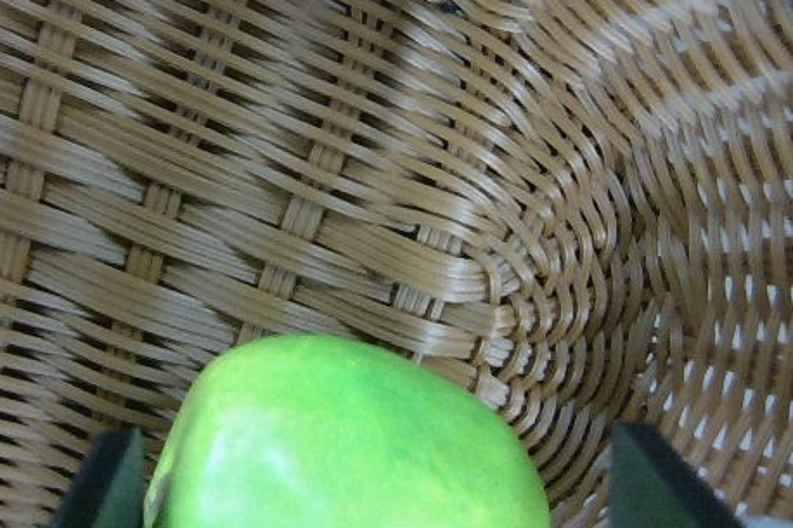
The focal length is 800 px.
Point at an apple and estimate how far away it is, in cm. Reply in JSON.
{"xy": [319, 454], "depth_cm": 14.3}
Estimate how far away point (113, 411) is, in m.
0.194
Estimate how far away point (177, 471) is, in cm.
15.1
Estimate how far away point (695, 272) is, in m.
0.197
